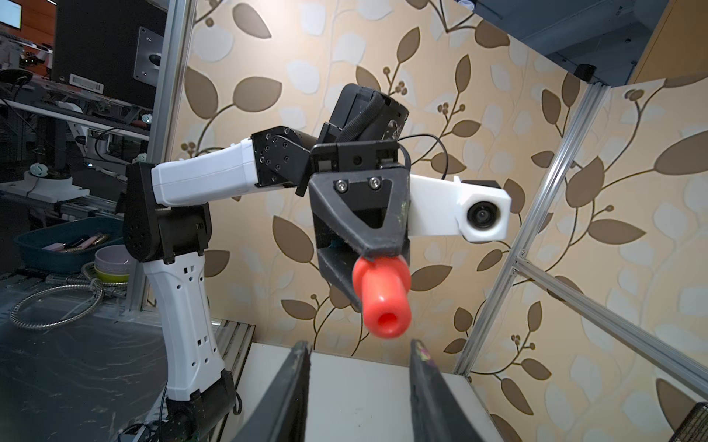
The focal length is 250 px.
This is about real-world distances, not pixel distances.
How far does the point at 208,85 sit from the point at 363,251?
0.658m

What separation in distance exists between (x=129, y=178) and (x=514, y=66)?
876 mm

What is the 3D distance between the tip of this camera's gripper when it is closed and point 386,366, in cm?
77.9

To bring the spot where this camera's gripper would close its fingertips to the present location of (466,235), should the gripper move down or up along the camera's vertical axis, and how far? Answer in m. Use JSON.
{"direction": "up", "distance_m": 0.037}

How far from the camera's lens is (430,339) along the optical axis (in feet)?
2.802

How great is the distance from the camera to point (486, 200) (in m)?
0.183

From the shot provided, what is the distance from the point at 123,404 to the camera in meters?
0.463

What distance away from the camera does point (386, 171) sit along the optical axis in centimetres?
17.4

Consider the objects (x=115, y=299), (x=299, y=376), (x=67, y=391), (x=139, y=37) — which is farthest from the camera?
(x=115, y=299)

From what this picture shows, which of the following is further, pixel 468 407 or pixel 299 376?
pixel 468 407

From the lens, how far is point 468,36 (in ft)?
2.094

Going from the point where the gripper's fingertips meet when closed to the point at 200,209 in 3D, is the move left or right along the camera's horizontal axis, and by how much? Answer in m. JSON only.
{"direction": "left", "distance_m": 0.256}

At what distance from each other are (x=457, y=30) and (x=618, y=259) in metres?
0.639

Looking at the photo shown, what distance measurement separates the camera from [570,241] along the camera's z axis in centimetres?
67.8

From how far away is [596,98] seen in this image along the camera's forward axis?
0.704m

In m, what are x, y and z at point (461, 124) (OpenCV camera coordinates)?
(0.283, -0.240, 0.692)

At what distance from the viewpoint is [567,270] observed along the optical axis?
665 mm

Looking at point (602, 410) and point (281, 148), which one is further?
point (602, 410)

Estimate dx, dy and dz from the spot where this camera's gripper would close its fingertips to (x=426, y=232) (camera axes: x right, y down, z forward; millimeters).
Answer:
(53, -39, 107)

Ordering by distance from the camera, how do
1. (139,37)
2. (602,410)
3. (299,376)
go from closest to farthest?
(299,376) < (602,410) < (139,37)

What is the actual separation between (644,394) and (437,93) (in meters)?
0.736

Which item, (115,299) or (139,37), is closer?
(139,37)

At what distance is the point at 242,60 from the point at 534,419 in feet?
3.615

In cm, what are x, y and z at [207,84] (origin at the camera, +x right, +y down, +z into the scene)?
(-35.5, -28.7, 57.5)

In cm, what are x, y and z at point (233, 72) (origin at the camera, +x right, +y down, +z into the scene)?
(-29.5, -31.3, 57.7)

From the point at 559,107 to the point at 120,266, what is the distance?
51.60 inches

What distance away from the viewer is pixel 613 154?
63.7 cm
